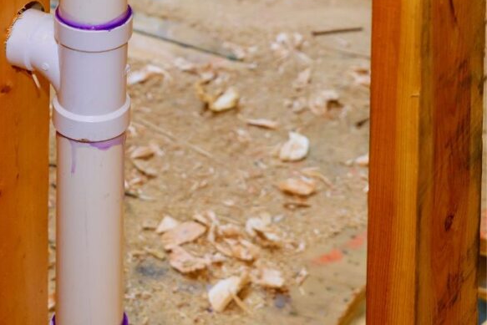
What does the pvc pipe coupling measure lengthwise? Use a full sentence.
From one end to the other, the pvc pipe coupling is roughly 0.13 m.

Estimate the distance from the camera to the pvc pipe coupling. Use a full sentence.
The camera sees the pvc pipe coupling at a depth of 1.57 m.

